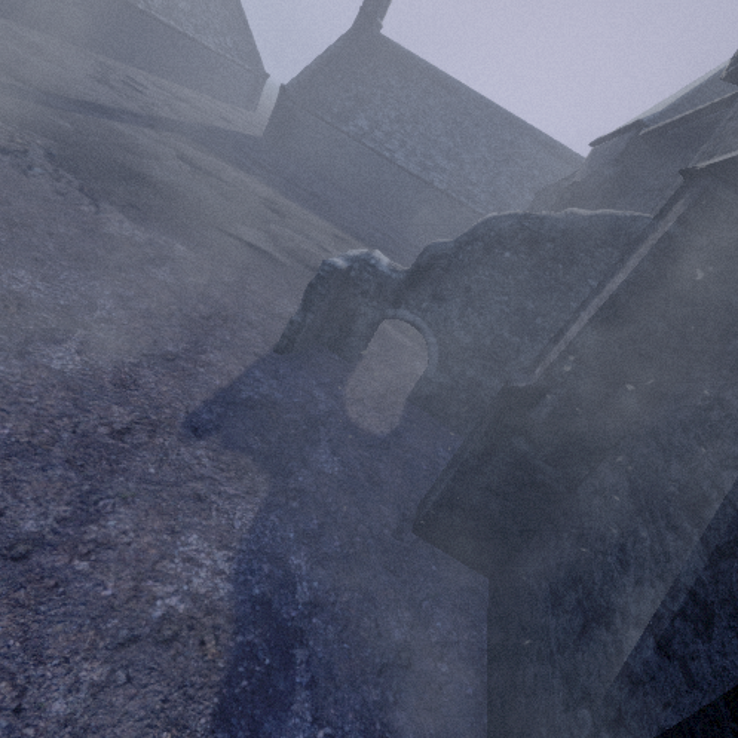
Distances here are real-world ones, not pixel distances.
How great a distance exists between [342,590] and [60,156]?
11351mm

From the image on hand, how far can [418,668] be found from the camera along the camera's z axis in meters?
4.29

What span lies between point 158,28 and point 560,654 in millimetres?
37312

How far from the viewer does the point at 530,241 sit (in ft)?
25.2

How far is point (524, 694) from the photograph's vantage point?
3898 mm

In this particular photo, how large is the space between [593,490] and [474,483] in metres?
1.27

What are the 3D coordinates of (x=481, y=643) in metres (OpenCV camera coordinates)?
(1.20, 2.92, 4.90)

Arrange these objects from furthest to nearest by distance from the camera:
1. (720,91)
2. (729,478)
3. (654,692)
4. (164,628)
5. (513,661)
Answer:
(720,91), (513,661), (164,628), (729,478), (654,692)

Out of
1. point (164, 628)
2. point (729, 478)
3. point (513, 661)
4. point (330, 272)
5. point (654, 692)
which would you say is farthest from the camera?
point (330, 272)

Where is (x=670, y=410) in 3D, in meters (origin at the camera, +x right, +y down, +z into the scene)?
(2.79, 0.39, 4.34)

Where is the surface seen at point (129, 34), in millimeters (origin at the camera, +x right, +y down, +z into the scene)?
(-13577, -18945, 28173)

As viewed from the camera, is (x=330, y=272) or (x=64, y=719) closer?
(x=64, y=719)

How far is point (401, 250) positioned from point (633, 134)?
1033 cm

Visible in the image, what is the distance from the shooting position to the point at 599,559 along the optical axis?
404 cm

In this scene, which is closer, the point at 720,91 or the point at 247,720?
the point at 247,720

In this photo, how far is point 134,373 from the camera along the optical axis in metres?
5.88

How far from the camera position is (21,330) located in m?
5.56

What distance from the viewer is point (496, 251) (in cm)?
788

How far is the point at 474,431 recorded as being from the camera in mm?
5702

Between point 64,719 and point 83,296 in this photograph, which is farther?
point 83,296

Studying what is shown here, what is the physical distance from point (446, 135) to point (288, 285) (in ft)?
82.5

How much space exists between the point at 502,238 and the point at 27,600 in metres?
7.43

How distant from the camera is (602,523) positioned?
4300 millimetres
